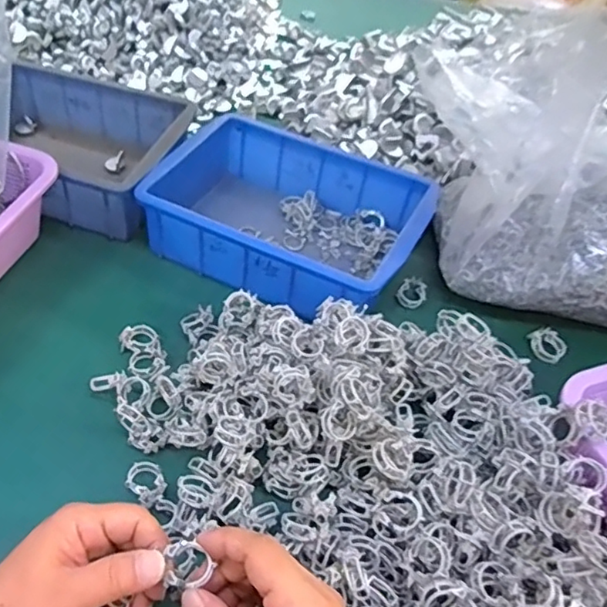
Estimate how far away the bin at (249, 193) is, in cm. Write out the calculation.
Opposite edges: (150, 174), (406, 262)
Real size ≈ 26.4 cm
Size in pixels = √((406 − 150)² + (262 − 174)²) = 271 px
Focal length ≈ 580 px
Depth = focal length × real size / size in pixels = 580 × 26.4 / 271 = 56.5 cm
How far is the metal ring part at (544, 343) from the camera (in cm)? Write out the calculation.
Opposite edges: (533, 330), (557, 363)
Real size ≈ 3.6 cm
Size in pixels = √((557 − 533)² + (363 − 330)²) = 41 px
Depth = focal length × real size / size in pixels = 580 × 3.6 / 41 = 50.9 cm
